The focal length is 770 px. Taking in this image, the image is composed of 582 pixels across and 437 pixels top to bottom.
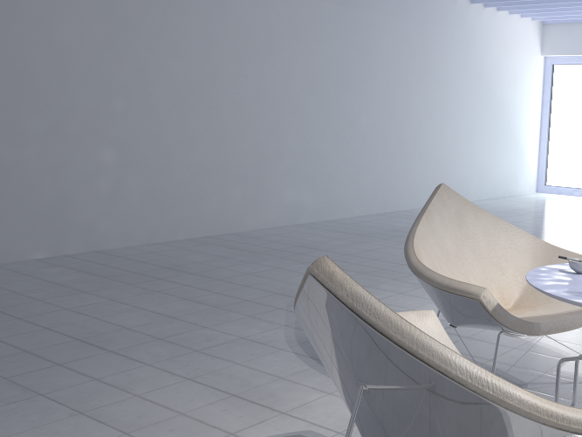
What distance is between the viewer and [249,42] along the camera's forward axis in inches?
261

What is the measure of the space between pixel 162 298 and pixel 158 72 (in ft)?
7.40

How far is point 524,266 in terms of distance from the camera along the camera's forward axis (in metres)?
3.33

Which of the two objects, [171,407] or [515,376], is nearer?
[171,407]

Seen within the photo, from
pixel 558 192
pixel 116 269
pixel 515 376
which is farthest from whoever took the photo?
pixel 558 192

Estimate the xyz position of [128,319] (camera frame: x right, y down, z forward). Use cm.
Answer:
(-80, 50, 391)

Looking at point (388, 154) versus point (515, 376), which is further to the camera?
point (388, 154)

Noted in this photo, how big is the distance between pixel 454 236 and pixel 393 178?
5206mm

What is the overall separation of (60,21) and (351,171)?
3.46 m

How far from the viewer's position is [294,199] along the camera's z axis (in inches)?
287

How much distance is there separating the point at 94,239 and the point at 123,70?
1.25 m

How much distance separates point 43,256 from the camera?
17.8 feet

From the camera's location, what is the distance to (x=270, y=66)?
684cm

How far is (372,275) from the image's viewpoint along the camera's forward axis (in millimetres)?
5075

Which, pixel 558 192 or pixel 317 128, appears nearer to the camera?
pixel 317 128

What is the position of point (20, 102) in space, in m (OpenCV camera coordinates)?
(-1.76, -0.76, 5.18)

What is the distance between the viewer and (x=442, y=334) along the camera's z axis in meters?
2.27

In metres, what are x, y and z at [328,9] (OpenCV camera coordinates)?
(0.36, -2.00, 7.34)

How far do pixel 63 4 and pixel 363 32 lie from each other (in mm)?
3380

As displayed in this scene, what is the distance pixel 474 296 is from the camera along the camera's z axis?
2.63m

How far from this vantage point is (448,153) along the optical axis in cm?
929

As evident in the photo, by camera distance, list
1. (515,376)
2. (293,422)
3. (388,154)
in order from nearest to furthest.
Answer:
(293,422)
(515,376)
(388,154)

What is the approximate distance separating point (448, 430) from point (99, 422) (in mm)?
1474
